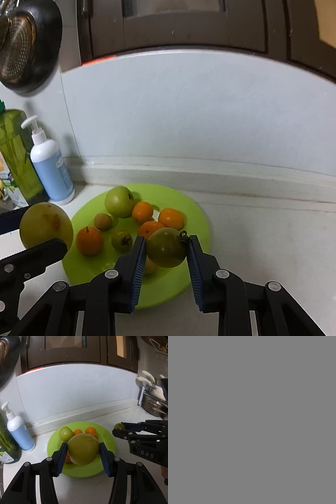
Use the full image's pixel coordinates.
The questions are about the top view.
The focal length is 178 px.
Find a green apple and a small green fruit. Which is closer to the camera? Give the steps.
Green apple: at (119, 201), depth ≈ 26.2 cm
Small green fruit: at (122, 241), depth ≈ 22.4 cm
Depths: 22.4 < 26.2
Closer: small green fruit
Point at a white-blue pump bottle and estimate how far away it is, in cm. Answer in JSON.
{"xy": [51, 170], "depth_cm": 27.1}
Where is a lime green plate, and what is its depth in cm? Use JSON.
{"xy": [192, 208], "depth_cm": 27.5}
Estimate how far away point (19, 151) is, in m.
0.242
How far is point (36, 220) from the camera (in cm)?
10.4
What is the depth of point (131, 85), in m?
0.240
